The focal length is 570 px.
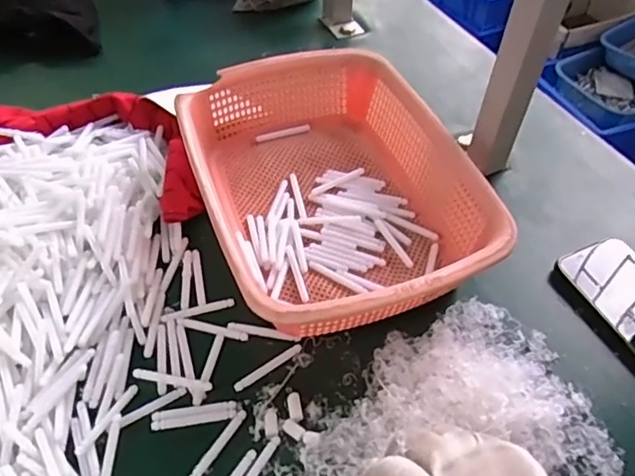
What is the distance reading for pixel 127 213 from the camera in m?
0.492

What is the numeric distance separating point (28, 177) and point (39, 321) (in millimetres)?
150

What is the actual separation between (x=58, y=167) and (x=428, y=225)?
1.128 feet

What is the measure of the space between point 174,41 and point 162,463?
1.794 feet

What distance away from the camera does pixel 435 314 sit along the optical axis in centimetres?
45.7

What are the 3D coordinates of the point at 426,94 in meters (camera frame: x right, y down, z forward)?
(0.129, -0.169, 0.666)

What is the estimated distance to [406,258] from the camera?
486 millimetres

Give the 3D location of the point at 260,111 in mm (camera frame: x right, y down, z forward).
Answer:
(-58, -129, 578)

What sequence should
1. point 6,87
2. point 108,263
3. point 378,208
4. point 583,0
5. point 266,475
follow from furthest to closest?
point 583,0, point 6,87, point 378,208, point 108,263, point 266,475

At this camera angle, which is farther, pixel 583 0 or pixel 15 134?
pixel 583 0

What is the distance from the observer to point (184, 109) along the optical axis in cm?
51.0

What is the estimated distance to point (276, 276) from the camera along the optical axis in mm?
471

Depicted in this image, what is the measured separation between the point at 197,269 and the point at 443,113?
0.337 meters

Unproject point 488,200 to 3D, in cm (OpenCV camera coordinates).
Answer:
(13.5, -2.9, 44.6)

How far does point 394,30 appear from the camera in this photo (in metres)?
0.732

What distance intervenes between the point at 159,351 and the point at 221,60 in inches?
16.90

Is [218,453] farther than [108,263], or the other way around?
[108,263]

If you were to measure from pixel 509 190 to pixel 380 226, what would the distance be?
144 millimetres

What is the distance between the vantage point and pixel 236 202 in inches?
20.88

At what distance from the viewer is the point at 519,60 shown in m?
0.469

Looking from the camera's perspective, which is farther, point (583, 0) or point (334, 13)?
point (583, 0)

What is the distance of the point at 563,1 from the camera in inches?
16.61

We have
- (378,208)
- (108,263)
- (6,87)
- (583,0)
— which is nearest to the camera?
(108,263)
